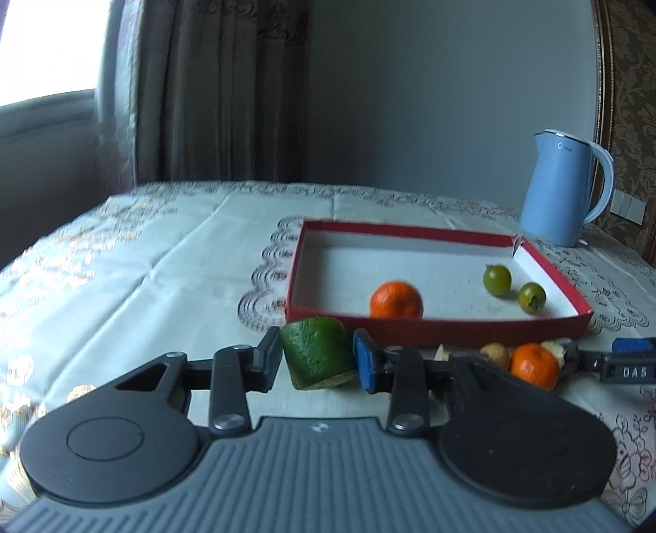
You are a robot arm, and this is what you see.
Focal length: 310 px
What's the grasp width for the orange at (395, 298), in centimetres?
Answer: 4.1
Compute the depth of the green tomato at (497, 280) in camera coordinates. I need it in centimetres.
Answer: 29.7
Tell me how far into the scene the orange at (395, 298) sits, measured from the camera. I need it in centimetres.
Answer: 22.9
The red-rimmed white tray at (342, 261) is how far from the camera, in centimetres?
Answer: 35.4
